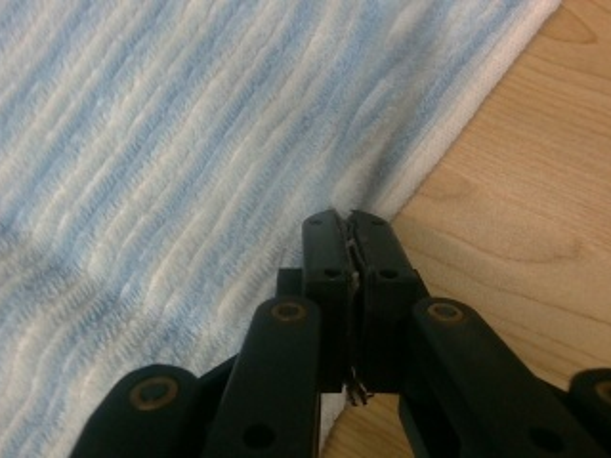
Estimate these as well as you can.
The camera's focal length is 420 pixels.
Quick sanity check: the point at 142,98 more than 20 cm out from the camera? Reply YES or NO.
NO.
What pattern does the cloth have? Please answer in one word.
Striped
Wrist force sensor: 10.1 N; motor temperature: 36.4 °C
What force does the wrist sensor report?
10.1 N
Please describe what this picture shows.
A dark robotic gripper with its jaws close together is positioned at the edge of a striped cloth lying on a wood-grain surface.
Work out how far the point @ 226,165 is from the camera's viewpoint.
12.0 cm from the camera.
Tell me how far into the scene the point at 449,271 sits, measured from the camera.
It's about 11.4 cm away.
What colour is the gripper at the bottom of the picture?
The gripper is black.
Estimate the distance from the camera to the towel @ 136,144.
Depth: 12.0 cm.
